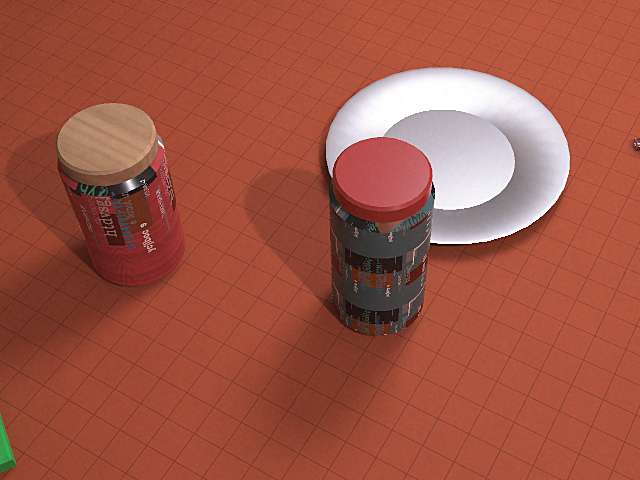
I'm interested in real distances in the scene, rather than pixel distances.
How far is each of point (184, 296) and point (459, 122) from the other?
0.956 feet

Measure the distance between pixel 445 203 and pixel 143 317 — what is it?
0.855 ft

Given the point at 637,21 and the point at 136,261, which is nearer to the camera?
the point at 136,261

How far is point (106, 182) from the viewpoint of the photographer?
0.621m

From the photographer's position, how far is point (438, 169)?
780mm

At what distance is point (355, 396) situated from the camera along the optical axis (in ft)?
2.144

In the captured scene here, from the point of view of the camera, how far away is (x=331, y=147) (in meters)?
0.785

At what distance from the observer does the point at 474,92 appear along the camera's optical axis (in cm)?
82.7

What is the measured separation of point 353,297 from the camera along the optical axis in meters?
0.648

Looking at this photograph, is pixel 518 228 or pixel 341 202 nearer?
pixel 341 202

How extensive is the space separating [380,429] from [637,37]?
487mm

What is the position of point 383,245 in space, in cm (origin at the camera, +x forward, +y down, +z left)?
(59.1, 0.4, -4.1)

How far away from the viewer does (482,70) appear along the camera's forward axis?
86.0 centimetres

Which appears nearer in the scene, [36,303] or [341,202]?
[341,202]

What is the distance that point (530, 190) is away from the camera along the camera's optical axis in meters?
0.753

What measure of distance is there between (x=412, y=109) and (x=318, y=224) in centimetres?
15.2

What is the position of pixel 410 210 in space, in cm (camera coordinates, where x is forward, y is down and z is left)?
(57.5, -1.9, -5.7)
